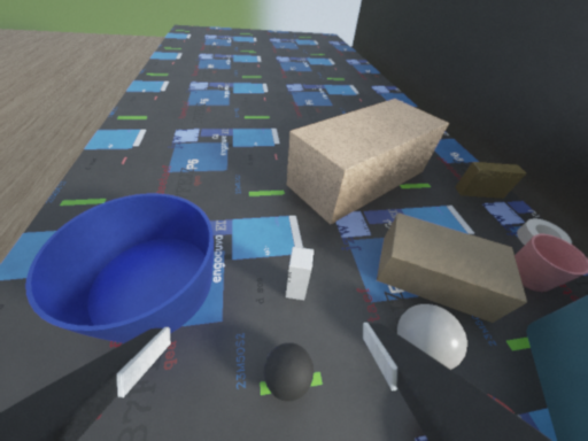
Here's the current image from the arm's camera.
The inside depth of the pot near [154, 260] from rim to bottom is 6.2cm.
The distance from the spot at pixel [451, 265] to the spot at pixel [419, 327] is 8.4cm.
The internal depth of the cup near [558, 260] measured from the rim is 4.5cm.
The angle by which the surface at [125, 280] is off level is 0°.
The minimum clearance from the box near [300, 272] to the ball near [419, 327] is 9.4cm.
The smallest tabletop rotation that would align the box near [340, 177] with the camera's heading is 48°.
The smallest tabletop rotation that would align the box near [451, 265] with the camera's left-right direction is 21°.
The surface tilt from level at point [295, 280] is 90°.
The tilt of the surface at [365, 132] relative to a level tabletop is 0°.
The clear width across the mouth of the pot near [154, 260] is 14.1cm.
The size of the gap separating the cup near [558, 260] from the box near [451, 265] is 3.1cm.
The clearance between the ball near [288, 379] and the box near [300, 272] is 5.4cm.
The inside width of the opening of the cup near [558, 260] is 5.3cm.
